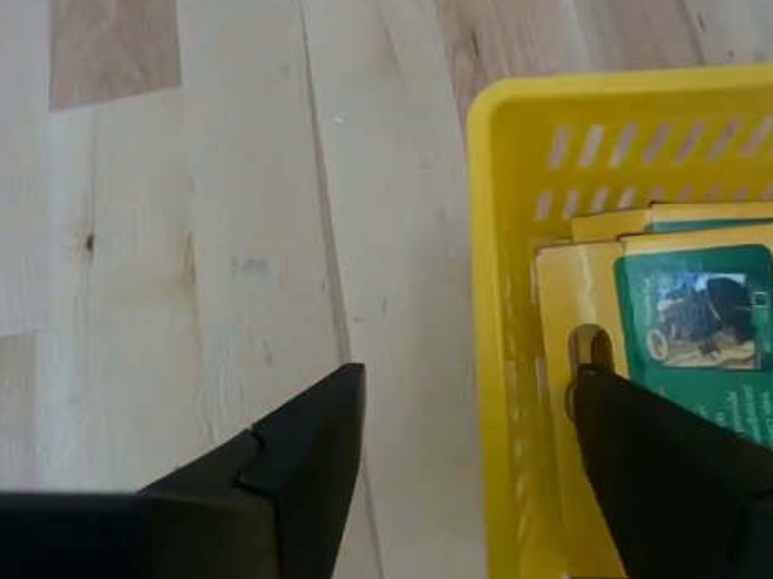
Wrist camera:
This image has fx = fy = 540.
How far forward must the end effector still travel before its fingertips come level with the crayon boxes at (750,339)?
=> The crayon boxes at (750,339): 7 mm.
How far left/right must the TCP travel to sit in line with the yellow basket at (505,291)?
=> 6 mm to the right, approximately.
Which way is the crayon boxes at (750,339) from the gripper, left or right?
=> Right.
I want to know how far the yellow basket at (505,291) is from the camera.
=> Somewhere near 104 mm.
